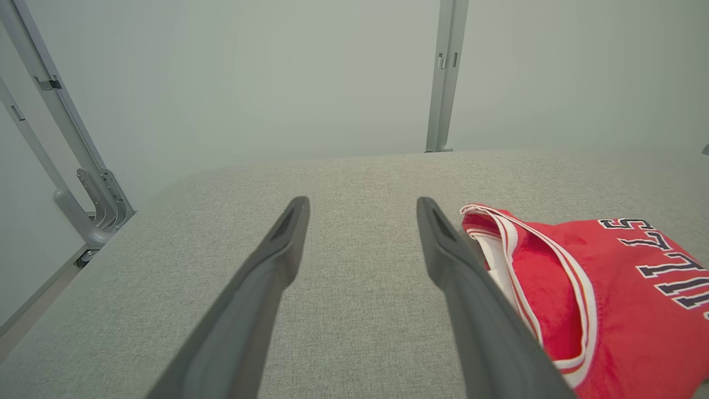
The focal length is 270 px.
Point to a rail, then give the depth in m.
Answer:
(67, 122), 0.694 m

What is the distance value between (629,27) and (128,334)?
1149mm

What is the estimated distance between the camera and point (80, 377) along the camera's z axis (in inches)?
7.64

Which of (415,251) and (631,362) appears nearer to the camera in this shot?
(631,362)

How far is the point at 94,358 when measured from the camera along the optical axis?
0.676 feet

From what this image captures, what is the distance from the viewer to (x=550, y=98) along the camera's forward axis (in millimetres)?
755

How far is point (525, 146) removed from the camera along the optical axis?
2.738ft

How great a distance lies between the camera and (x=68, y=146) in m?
0.732

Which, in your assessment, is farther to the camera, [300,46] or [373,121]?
[373,121]

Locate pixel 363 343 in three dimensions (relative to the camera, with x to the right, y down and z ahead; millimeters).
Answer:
(7, 122, 212)

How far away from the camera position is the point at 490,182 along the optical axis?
39.0cm

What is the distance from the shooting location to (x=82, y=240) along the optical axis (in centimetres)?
71.1

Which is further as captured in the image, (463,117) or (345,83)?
(463,117)

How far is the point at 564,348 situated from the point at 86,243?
1.045 meters

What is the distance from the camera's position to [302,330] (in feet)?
0.726

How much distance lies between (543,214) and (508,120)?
565 mm

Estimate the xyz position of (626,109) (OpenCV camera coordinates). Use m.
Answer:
(0.821, -0.242, 0.777)

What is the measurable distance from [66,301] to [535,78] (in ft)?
3.315
